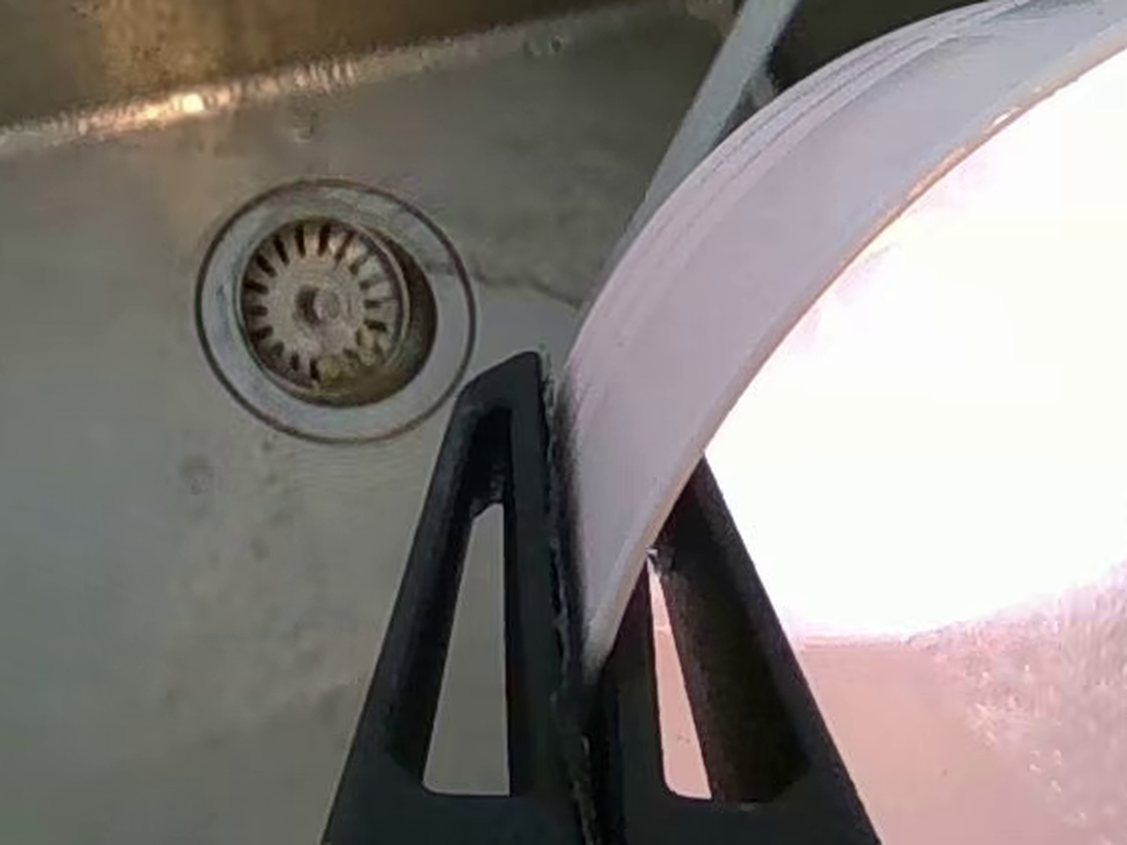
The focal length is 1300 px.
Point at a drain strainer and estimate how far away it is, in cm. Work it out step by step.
Location: (336, 308)
Opposite edges: (198, 311), (470, 311)
Apparent span = 470 - 198 = 272 px
Actual span ≈ 11.3 cm
Distance from the camera = focal length · actual span / apparent span = 1300 · 11.3 / 272 = 54.0 cm
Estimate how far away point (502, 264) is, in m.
0.560
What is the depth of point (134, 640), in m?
0.490
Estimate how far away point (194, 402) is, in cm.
51.8
